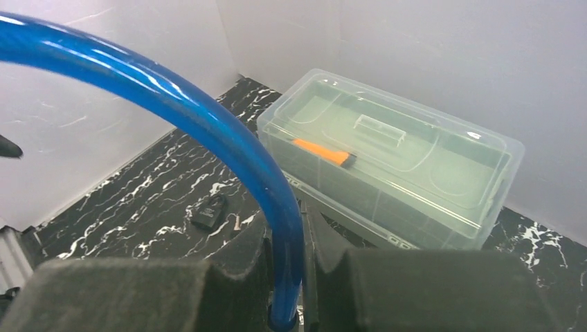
<question>From the black padlock at 208,217, how far is the tube at 43,45 in cm? Return JSON.</question>
<answer>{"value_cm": 60}</answer>
<question>9 centimetres of clearance, enough for the black padlock at 208,217? Return JSON.</question>
<answer>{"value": true}</answer>
<question>Along the viewing direction, how far away is the tube at 43,45 in cm? Return JSON.</question>
<answer>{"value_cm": 7}</answer>
<question>Tell me how far into the scene the black padlock at 208,217 sits, measured from the camera. Give it in cm. Return JSON.</question>
<answer>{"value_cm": 64}</answer>
